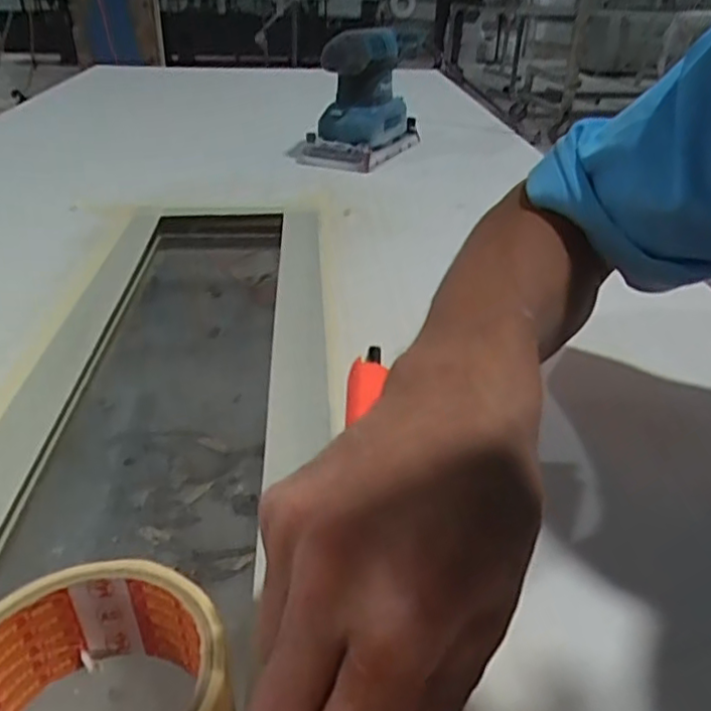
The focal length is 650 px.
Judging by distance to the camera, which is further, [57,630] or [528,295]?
[528,295]

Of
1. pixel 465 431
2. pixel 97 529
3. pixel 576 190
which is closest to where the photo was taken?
pixel 465 431

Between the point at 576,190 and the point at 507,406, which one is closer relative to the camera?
the point at 507,406

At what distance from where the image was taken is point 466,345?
0.813ft

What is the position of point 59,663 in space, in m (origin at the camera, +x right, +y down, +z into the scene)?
(-0.114, 0.118, 0.251)

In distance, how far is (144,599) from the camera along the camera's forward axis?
0.244 metres

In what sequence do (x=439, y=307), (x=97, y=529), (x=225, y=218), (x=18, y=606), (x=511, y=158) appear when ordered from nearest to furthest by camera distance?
1. (x=18, y=606)
2. (x=439, y=307)
3. (x=225, y=218)
4. (x=511, y=158)
5. (x=97, y=529)

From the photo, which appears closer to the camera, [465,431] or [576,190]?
[465,431]

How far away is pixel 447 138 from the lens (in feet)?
3.614

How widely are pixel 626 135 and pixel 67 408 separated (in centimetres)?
34.1

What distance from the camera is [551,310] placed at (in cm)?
30.5

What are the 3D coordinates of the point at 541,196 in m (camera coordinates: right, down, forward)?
(0.096, -0.082, 0.336)

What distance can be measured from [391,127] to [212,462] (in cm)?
102.5

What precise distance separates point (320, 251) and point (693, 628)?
0.440 meters

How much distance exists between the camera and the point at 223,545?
1.461 m

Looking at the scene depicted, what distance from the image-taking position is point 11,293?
87.0 cm

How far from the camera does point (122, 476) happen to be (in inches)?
60.32

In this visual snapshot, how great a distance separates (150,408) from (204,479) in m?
0.235

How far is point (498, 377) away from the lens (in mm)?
229

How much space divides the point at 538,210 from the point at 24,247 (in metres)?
0.660

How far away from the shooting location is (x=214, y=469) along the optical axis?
5.418 ft

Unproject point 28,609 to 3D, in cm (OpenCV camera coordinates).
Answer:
(-11.6, 9.0, 23.1)

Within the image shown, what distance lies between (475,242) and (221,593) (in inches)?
45.09
